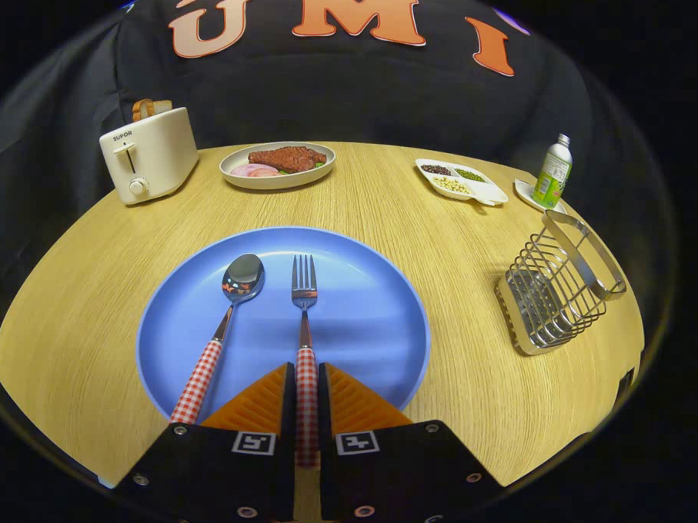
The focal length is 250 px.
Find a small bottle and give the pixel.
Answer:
(552, 172)

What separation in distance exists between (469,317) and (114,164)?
1.735 ft

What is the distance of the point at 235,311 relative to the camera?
184mm

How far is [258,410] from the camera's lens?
83 mm

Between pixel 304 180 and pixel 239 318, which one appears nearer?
pixel 239 318

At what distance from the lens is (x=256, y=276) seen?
0.648 ft

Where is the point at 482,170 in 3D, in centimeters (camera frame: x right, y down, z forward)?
(33.2, -24.9, 51.3)

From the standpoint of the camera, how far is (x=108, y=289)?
0.181 meters

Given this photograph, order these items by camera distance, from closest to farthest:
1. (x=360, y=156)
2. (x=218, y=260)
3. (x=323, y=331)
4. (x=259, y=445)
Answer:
(x=259, y=445) < (x=323, y=331) < (x=218, y=260) < (x=360, y=156)

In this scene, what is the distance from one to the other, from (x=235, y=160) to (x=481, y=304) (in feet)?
1.551

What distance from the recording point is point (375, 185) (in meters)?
0.385

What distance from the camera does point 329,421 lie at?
0.079m

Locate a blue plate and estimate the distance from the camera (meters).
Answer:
[362,317], 0.189 meters

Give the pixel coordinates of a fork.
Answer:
[304,301]

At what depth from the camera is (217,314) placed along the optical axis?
0.581 ft

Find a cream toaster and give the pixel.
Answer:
(149,154)

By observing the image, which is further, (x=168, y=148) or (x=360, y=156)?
(x=360, y=156)

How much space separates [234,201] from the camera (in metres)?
0.326

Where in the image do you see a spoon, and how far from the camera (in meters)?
(228, 317), 0.162 meters

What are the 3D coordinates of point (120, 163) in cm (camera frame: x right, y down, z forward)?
(-34.7, -18.5, 24.1)

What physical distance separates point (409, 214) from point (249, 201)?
0.220m

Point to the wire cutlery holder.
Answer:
[559,286]

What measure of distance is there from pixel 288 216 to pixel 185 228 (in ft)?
0.450
